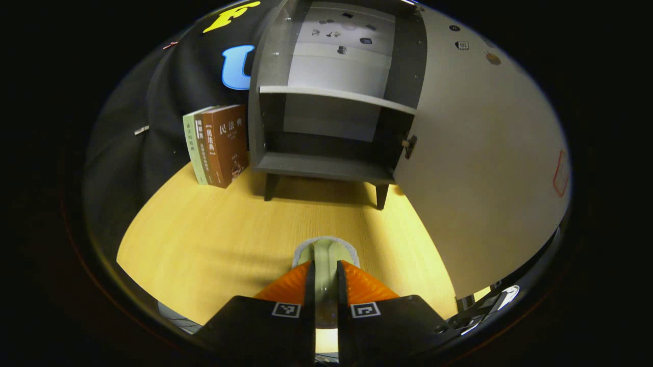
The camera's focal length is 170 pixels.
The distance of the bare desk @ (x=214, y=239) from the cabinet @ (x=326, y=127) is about 522 millimeters.
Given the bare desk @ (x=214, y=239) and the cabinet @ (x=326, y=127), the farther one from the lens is the cabinet.
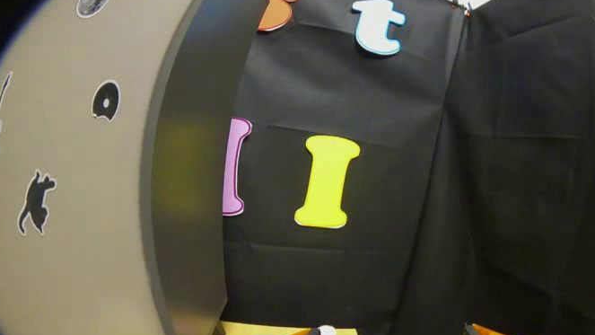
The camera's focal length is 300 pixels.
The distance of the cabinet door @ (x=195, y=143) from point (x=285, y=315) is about 803 millimeters.
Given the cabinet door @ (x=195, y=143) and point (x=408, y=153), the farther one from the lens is point (x=408, y=153).
